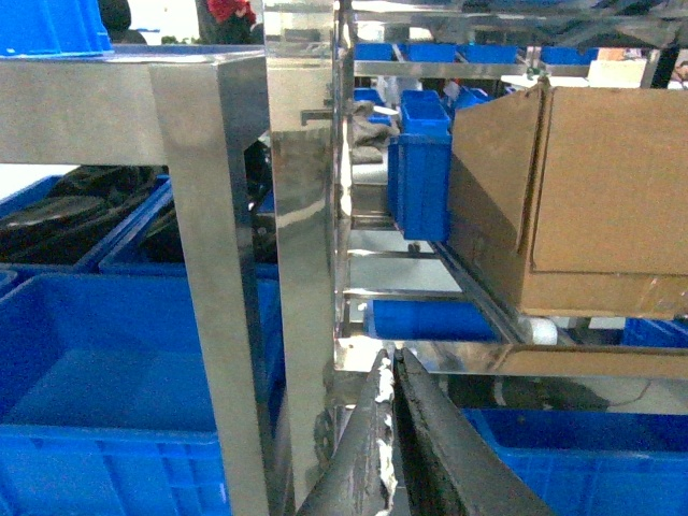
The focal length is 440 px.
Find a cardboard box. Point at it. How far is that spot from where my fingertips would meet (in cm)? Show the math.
Where the fingertips would meet: pixel (392, 364), depth ≈ 10.0 cm
Cardboard box: pixel (570, 177), depth ≈ 35.2 cm
Ahead = object depth - fingertip depth = 35.2 - 10.0 = 25.2 cm
Right of the fingertips ≈ 16.6 cm
Down from the fingertips ≈ -9.5 cm
Distance = √(ahead² + right² + down²) = √(25.2² + 16.6² + (-9.5)²) = 31.6 cm
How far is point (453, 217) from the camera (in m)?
0.679
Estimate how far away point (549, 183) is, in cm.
35.5
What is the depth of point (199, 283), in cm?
29.4
